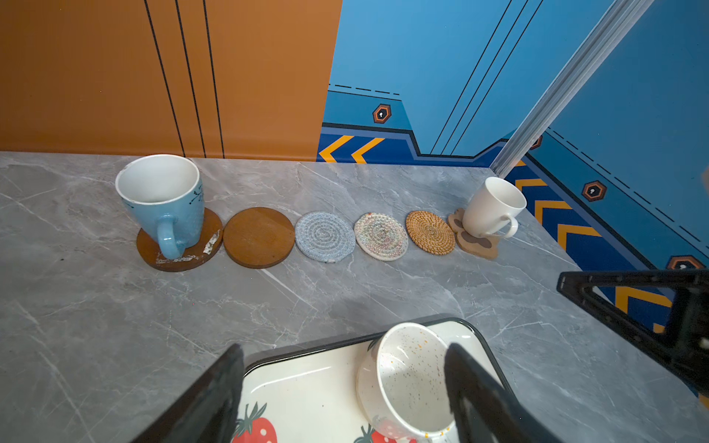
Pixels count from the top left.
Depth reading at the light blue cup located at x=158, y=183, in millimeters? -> Close to 325 millimeters.
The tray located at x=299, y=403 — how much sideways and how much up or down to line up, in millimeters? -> The offset is 50 millimeters left and 214 millimeters down.
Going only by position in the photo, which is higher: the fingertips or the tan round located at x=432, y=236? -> The tan round located at x=432, y=236 is higher in the photo.
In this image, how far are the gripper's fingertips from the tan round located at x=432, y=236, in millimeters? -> 447 millimeters in a straight line.
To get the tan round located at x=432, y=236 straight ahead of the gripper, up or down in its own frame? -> For pointing at the tan round located at x=432, y=236, the required vertical shift in the gripper's frame is down.
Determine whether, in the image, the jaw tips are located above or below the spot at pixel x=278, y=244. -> The jaw tips appear below the spot at pixel x=278, y=244 in the image.
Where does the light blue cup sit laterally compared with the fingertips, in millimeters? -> Estimate: 240 millimeters left.
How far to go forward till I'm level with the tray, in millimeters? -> I'd say 102 millimeters.
